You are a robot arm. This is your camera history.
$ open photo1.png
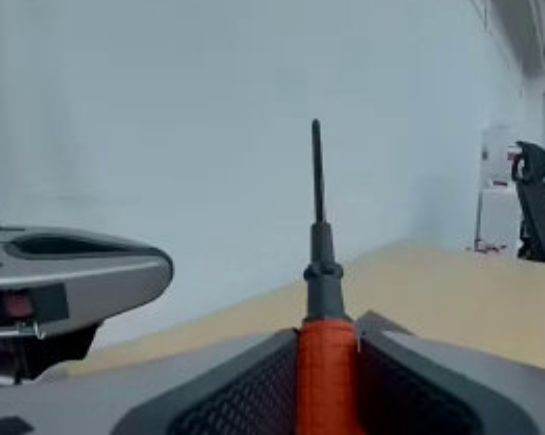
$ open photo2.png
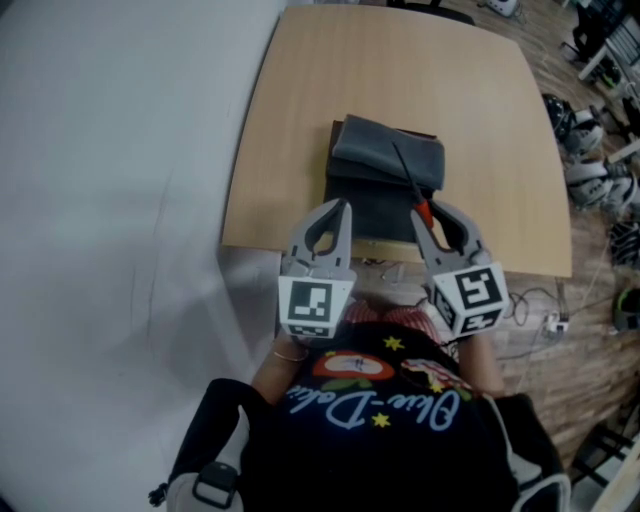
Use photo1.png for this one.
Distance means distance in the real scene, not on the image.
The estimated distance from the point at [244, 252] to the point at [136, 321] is 23.0 centimetres.
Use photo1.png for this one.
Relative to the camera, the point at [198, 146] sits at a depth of 52.8 centimetres.
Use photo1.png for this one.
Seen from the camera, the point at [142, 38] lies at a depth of 42.9 centimetres.
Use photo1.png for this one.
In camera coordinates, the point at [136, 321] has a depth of 49.6 centimetres.
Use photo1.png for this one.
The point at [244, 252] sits 62.5 centimetres from the camera.
